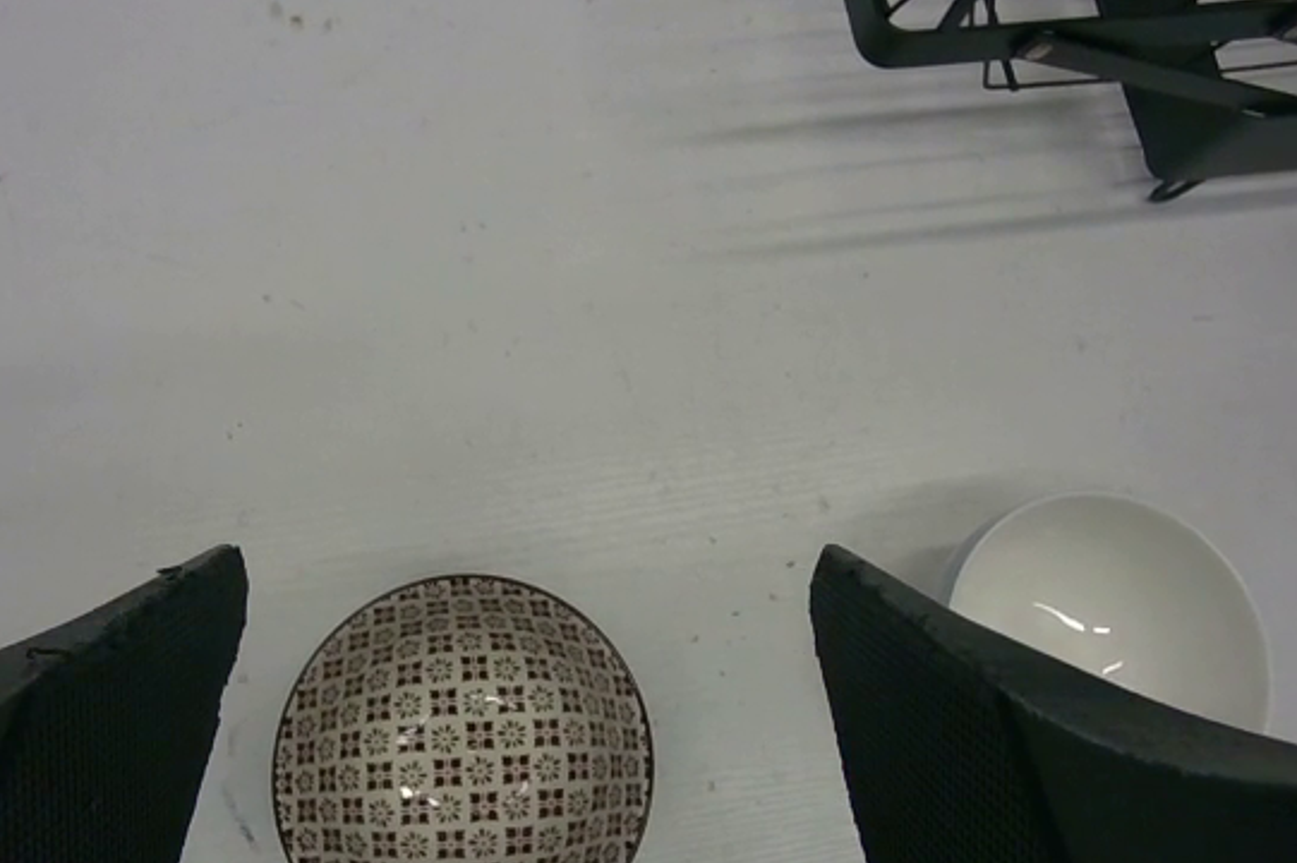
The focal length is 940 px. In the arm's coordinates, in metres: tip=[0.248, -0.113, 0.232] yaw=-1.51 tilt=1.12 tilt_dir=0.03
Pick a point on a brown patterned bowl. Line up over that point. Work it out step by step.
Brown patterned bowl: at (466, 763)
Going straight down, the gripper lands at: (499, 680)
Offset right in the picture: about -0.011 m
Offset up in the picture: about -0.028 m
Picture right, in the arm's axes = (cos(yaw), sin(yaw)) = (cos(-1.51), sin(-1.51)) = (0.061, -0.998)
Picture up, in the arm's axes = (-sin(yaw), cos(yaw)) = (0.998, 0.061)
Move = offset right * picture right + offset up * picture up = -0.011 * (0.061, -0.998) + (-0.028) * (0.998, 0.061) = (-0.029, 0.009) m
New position = tip + move = (0.248, -0.113) + (-0.029, 0.009) = (0.219, -0.104) m
Distance to move = sqrt((-0.029)^2 + 0.009^2) = 0.030 m
Lined up to begin with (within 0.02 m)? 0.030 >= 0.02, so no
